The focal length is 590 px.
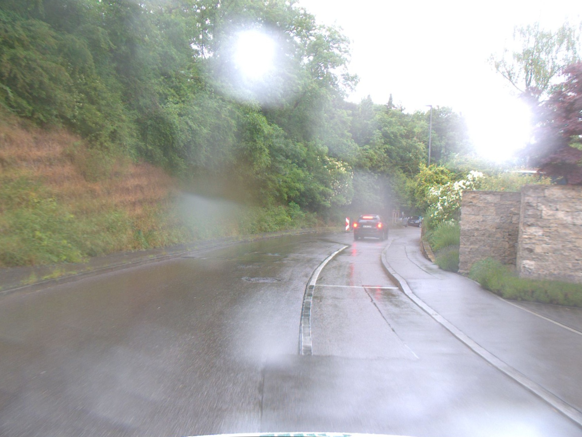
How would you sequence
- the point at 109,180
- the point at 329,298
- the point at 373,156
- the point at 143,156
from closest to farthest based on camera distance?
the point at 329,298
the point at 109,180
the point at 143,156
the point at 373,156

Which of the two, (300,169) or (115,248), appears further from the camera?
(300,169)

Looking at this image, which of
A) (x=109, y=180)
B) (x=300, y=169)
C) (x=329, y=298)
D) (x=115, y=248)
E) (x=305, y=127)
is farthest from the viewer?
(x=305, y=127)

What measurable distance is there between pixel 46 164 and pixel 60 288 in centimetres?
704

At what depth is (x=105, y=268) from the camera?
1408 centimetres

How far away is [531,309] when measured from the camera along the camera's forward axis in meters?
9.46

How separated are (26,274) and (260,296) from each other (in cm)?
511

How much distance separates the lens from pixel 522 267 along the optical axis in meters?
11.6

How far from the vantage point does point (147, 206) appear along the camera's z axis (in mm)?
23076

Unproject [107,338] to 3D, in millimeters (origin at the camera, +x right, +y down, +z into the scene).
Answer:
(-2229, 1389, 7096)

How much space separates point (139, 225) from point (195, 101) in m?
11.9

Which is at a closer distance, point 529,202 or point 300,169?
point 529,202

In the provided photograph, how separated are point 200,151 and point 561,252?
21.8 metres

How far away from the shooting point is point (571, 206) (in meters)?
11.0

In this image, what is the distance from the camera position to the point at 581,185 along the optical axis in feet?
35.6

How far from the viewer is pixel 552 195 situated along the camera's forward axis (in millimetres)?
11027

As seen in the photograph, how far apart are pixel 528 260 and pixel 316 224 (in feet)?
126

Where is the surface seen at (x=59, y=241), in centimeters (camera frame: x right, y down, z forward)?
(-587, 56, 1477)

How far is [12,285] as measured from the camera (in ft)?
34.7

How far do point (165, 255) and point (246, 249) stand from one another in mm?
16424

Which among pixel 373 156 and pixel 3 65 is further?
pixel 373 156

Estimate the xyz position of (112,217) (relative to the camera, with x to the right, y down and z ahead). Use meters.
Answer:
(-5.80, -0.02, 18.94)

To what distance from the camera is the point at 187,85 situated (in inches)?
1279
